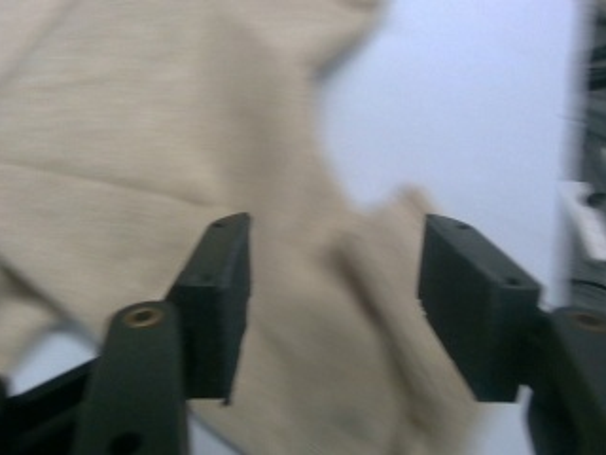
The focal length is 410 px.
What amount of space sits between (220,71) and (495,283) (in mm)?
179

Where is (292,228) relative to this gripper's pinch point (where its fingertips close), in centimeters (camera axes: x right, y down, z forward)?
(-1.2, -0.6, 7.3)

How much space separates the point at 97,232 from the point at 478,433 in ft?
0.582

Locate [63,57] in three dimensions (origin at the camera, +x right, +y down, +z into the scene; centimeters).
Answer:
(-11.5, -8.1, 19.4)

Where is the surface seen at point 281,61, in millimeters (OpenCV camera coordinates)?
(-12, -88, 217)

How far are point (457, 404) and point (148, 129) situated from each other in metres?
0.177

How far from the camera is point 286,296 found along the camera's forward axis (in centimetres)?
17.1

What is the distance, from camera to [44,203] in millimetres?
163

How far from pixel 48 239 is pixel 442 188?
185mm

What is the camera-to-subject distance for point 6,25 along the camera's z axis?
196mm

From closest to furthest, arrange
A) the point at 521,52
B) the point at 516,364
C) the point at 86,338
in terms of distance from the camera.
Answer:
the point at 516,364, the point at 86,338, the point at 521,52

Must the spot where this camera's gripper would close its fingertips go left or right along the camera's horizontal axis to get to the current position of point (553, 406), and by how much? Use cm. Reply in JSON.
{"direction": "right", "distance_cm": 3.1}

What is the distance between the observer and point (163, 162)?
0.597ft

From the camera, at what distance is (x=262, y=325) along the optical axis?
166 millimetres

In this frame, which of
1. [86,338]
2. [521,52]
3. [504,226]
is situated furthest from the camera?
[521,52]

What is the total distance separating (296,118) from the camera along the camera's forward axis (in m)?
0.206

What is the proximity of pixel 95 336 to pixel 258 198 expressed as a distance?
0.282 feet

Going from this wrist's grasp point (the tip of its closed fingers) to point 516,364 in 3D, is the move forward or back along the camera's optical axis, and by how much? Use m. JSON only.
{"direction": "back", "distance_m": 0.039}

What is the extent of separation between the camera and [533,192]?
0.749 ft

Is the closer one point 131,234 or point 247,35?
point 131,234

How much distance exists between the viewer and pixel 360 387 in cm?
16.6

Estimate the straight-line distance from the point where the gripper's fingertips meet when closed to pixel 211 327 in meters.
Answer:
0.048

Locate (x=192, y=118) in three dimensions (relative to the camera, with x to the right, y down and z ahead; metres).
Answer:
(-0.052, -0.052, 0.194)

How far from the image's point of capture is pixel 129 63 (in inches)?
7.84

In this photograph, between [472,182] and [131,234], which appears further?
[472,182]

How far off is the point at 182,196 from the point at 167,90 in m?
0.058

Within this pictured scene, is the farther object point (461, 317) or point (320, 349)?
point (320, 349)
